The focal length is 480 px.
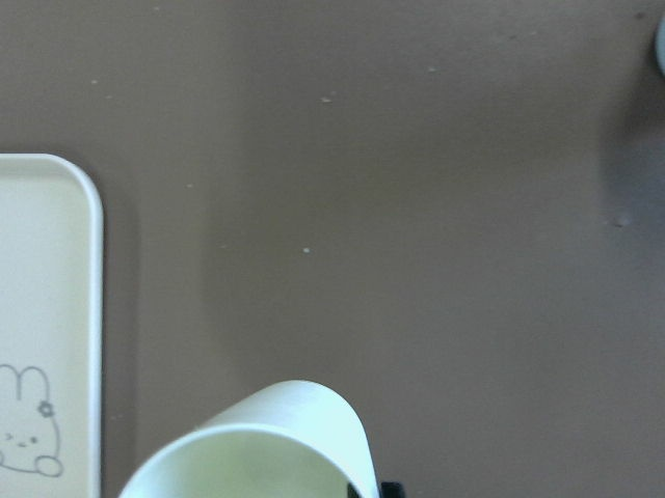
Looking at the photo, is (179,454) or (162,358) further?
(162,358)

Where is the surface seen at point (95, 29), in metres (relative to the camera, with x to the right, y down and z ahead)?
(-0.135, -0.124, 0.271)

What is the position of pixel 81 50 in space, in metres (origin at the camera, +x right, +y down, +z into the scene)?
(-0.144, -0.112, 0.273)

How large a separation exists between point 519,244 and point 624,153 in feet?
0.202

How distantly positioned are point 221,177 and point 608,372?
21.1 cm

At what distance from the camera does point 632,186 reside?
217mm

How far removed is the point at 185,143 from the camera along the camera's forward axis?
260mm

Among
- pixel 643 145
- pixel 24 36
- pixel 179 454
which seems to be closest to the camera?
pixel 179 454

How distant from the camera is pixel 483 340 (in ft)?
0.755

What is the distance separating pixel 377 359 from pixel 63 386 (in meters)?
0.182

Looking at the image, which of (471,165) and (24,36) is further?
(24,36)

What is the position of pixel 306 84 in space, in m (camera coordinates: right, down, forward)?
(-0.014, -0.084, 0.247)

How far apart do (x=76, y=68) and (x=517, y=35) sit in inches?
9.39

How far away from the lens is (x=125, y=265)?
26.8cm

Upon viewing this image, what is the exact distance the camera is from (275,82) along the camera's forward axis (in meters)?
0.250

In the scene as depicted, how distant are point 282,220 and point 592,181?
0.149m

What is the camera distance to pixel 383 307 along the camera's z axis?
0.786ft

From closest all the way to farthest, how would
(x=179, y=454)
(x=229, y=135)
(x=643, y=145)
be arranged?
(x=179, y=454), (x=643, y=145), (x=229, y=135)

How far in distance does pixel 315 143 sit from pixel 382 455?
162mm

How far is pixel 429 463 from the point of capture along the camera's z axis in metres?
0.236

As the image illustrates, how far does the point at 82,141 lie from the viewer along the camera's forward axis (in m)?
0.273

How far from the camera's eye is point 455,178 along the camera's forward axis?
9.14 inches
